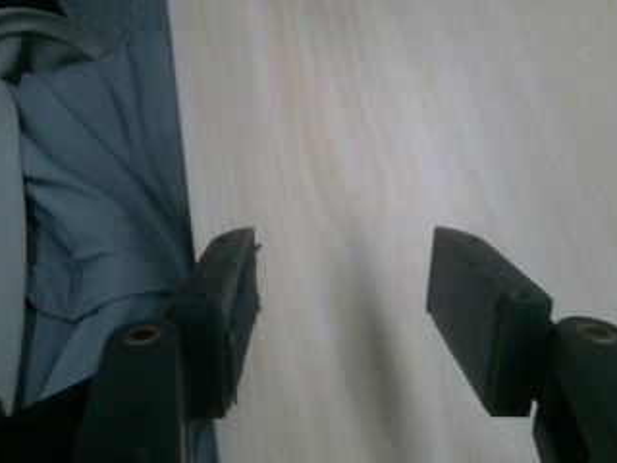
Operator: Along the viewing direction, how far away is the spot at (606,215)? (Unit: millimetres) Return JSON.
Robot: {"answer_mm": 151}
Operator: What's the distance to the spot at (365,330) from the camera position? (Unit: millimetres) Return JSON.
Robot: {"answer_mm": 145}
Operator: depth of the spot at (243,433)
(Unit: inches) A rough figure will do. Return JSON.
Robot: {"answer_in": 5}
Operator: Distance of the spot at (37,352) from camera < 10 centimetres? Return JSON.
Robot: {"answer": false}
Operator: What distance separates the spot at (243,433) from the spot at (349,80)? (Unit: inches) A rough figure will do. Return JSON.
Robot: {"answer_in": 6}
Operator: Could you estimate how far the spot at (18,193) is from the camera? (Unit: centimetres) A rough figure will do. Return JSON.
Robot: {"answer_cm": 20}
